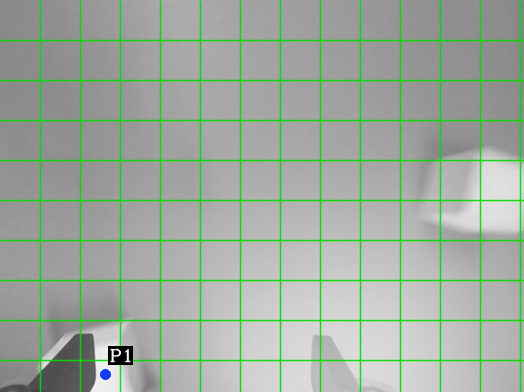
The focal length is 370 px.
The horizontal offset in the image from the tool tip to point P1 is 7.8 centimetres to the left.
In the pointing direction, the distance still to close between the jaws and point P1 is 9.7 centimetres.
